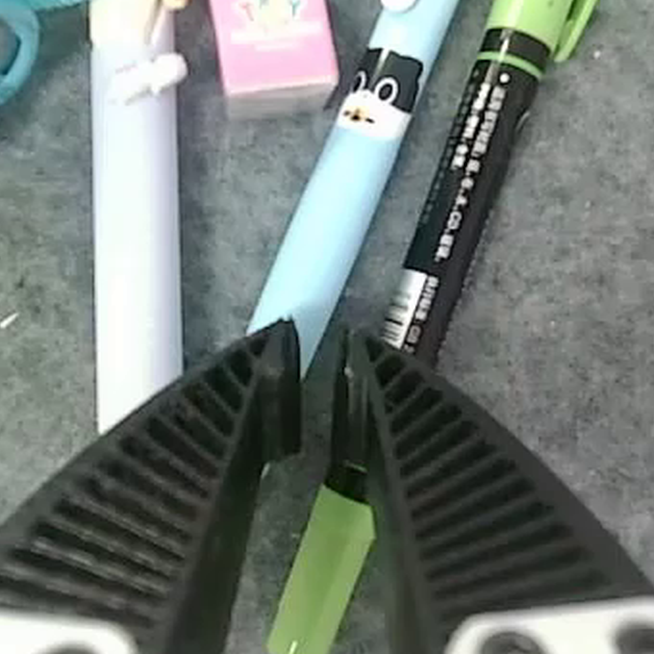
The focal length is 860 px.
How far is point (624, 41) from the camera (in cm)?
14.8
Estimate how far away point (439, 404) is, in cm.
10.8
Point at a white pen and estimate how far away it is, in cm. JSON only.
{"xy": [137, 68], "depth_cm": 12.4}
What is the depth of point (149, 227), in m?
0.124
